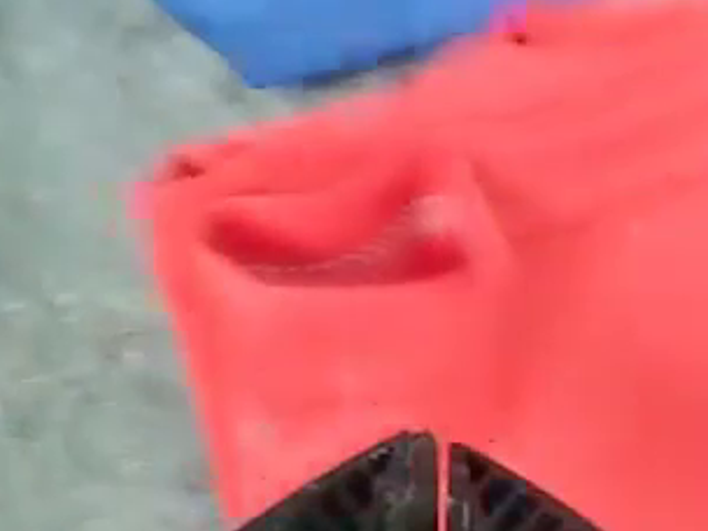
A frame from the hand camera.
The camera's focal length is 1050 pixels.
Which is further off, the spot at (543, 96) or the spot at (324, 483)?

the spot at (543, 96)

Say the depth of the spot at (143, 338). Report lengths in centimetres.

19.6 centimetres

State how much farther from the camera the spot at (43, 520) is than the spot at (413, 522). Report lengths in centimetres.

8.3 centimetres

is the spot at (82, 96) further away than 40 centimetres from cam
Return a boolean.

false

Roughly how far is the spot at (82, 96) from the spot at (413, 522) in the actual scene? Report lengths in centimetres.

10.5 centimetres

